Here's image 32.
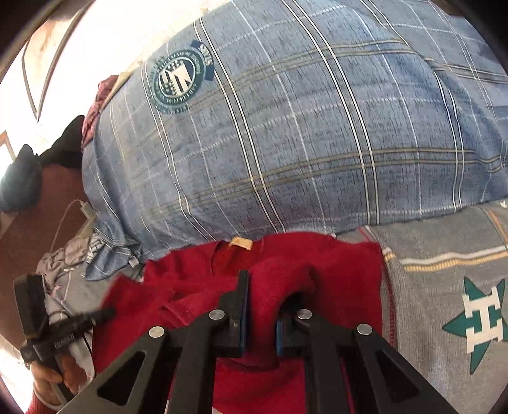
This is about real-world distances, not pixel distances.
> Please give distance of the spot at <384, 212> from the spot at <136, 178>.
48.0 centimetres
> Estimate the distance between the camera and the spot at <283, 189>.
27.4 centimetres
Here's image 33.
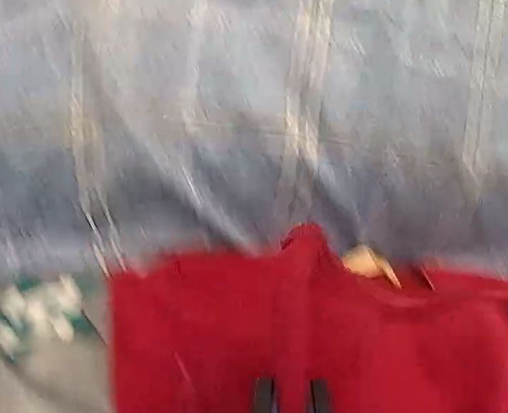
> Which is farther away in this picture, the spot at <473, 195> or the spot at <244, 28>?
The spot at <473, 195>
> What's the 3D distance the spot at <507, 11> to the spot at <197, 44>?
25.1 centimetres
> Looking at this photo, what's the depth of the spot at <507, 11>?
29.3 centimetres
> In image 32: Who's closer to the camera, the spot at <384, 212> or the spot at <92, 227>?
The spot at <384, 212>
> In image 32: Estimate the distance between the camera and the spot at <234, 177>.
29.2 centimetres
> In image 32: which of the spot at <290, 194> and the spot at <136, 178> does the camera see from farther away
The spot at <136, 178>
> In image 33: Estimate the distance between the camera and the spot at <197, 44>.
26.9 centimetres
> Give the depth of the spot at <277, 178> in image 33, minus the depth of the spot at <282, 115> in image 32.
6.2 centimetres
